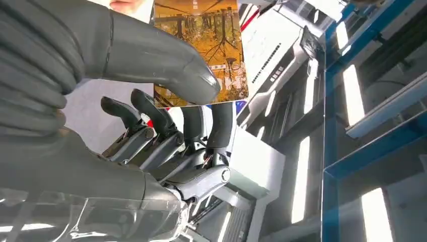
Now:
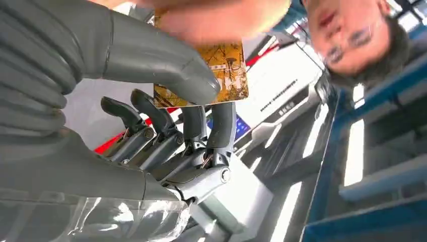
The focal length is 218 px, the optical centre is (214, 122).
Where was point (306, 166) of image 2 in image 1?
[309, 121]
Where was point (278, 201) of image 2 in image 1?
[292, 160]
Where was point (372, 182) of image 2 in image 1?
[374, 115]
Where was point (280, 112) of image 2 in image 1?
[271, 79]
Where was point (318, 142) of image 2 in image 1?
[315, 97]
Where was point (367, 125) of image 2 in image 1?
[358, 68]
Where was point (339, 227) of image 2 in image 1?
[353, 163]
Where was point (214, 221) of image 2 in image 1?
[237, 193]
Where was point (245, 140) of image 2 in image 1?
[244, 115]
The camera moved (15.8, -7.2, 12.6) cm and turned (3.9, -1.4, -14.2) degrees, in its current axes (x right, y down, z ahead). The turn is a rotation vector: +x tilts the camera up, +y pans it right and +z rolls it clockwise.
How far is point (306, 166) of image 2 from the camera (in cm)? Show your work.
Same point in image 1: (309, 121)
Lens distortion: small
Without the rotation = (309, 121) rotated by (-3.9, 1.4, 14.2) degrees = (311, 160)
Disparity in y = 160 - 166 = -6 px, too small to triangulate
Depth ≈ 362.9 cm
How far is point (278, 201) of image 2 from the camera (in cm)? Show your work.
Same point in image 1: (292, 160)
Lens distortion: small
Without the rotation = (292, 160) rotated by (-3.9, 1.4, 14.2) degrees = (286, 195)
Disparity in x = 286 - 278 = 8 px, too small to triangulate
Depth ≈ 352.4 cm
